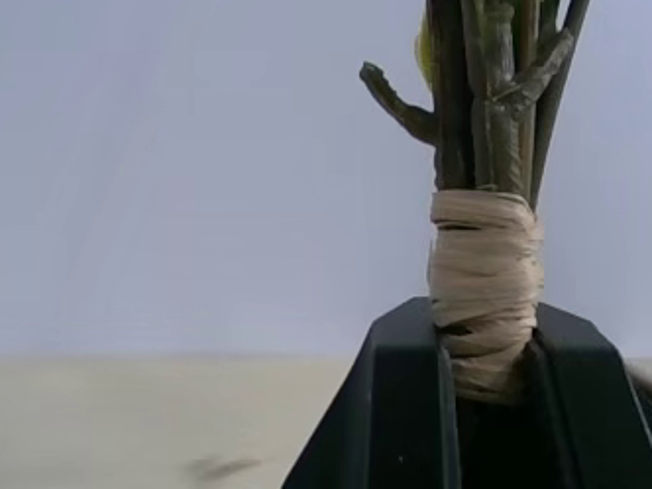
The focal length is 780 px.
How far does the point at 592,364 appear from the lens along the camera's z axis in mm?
73

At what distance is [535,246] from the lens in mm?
80

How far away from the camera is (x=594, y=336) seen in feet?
0.256

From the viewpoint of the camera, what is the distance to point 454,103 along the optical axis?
0.278 feet

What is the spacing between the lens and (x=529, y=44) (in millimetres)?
83

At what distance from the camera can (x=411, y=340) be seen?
7.5 centimetres

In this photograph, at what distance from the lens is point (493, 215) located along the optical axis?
80mm

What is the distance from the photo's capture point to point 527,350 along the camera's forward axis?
0.257ft
